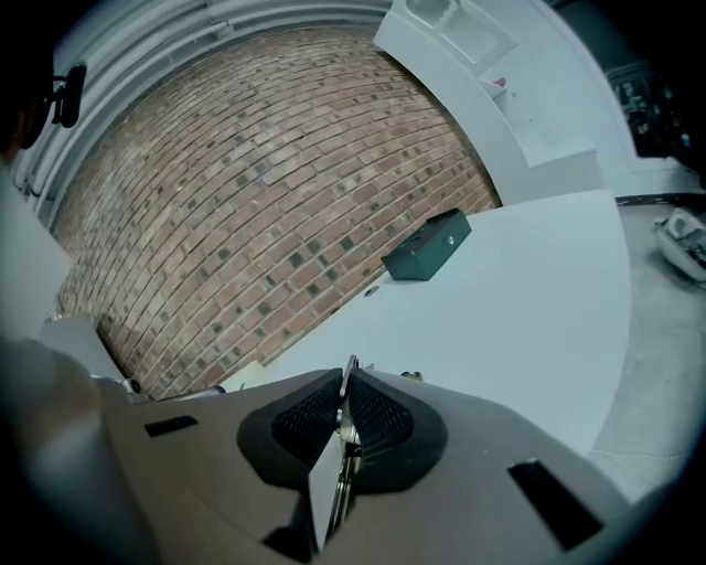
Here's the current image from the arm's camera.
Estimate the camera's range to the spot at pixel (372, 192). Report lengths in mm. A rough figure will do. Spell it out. six hundred one millimetres
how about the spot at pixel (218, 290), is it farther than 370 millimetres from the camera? yes
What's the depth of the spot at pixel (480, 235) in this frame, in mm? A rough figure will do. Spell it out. three hundred sixty-seven millimetres
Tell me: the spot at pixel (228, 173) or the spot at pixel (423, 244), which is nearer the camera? the spot at pixel (423, 244)
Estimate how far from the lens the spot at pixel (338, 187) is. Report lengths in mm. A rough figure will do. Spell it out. five hundred sixty-seven millimetres
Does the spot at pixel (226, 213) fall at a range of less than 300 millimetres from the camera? no
